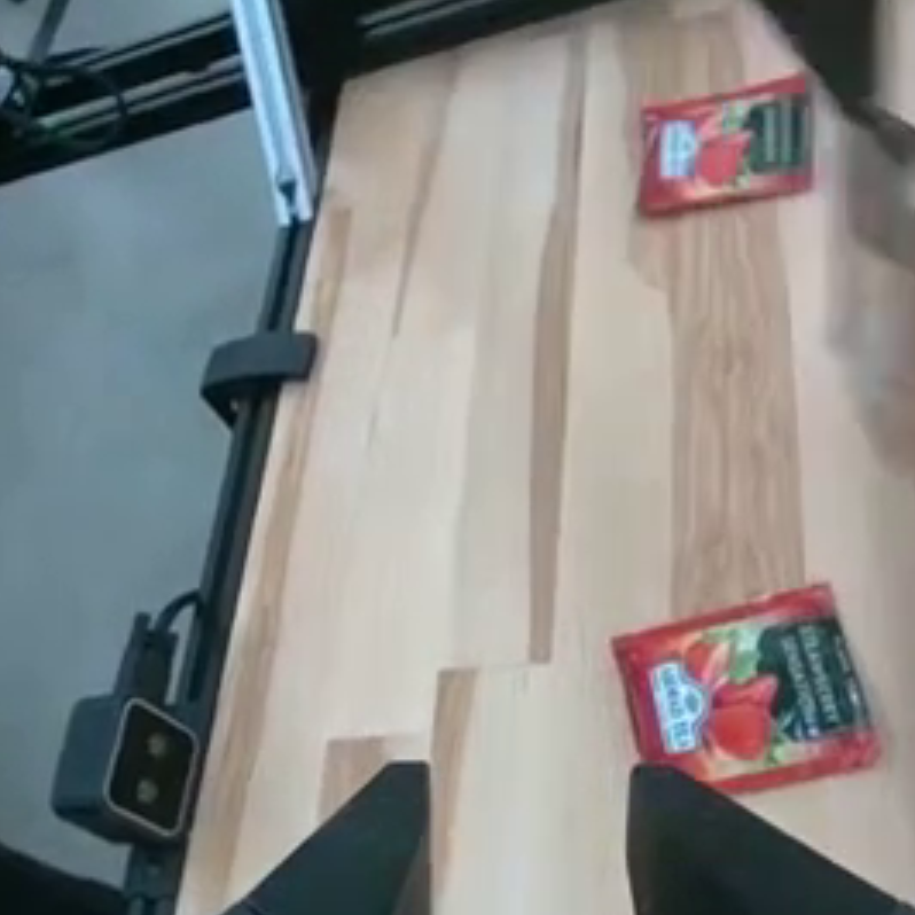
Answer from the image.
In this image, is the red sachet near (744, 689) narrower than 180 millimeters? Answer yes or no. yes
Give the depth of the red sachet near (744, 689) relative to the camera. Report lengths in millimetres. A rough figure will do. 369 millimeters
